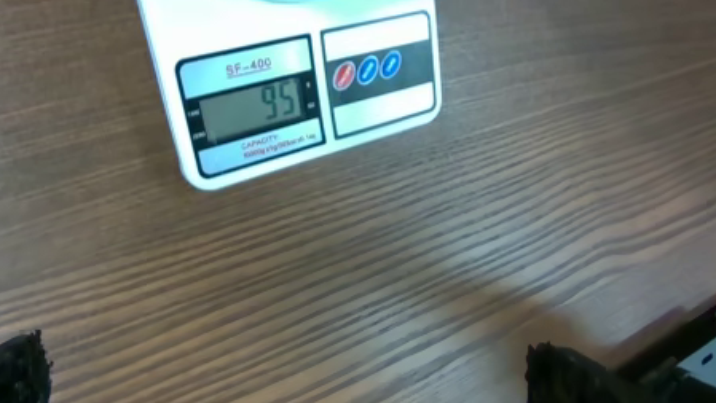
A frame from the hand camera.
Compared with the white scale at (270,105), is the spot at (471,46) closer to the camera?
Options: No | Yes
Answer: No
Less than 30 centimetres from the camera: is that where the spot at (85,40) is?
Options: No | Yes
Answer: Yes
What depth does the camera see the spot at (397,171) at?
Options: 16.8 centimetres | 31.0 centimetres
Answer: 31.0 centimetres
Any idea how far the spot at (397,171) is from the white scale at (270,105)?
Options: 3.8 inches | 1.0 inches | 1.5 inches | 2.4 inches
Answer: 3.8 inches
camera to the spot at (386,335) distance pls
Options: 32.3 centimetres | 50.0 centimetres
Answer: 32.3 centimetres
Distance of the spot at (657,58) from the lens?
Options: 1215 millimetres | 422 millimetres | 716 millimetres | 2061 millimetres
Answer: 422 millimetres
